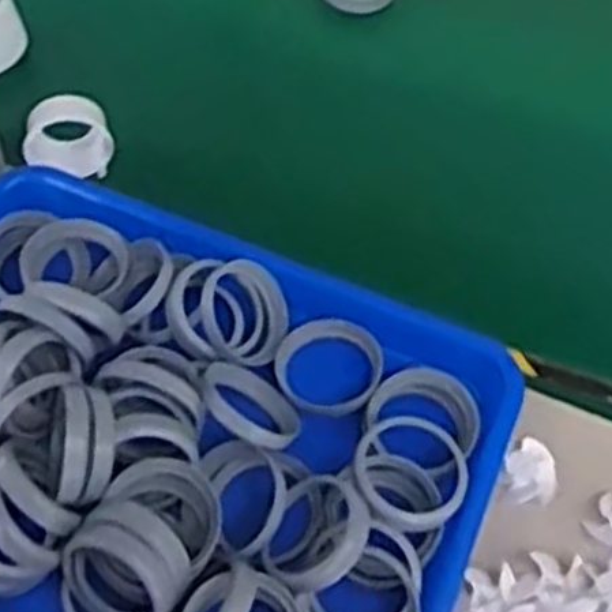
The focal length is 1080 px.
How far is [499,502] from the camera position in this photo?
1.972 feet

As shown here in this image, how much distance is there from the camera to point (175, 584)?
537 millimetres

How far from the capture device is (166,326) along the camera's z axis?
615mm

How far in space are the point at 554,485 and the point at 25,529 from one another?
11.05 inches

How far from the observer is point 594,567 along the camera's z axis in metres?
0.581

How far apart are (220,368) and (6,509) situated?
0.134 metres

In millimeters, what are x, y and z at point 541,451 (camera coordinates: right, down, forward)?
(131, 80, 608)

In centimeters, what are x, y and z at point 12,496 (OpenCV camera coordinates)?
(-14.7, 9.5, 55.4)

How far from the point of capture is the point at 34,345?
1.874ft

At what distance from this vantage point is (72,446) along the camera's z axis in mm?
545

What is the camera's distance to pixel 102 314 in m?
0.605

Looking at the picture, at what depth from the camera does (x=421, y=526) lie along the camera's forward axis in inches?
22.00

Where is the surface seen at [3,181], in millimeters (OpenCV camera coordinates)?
(-186, -77, 659)

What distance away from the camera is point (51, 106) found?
26.70 inches
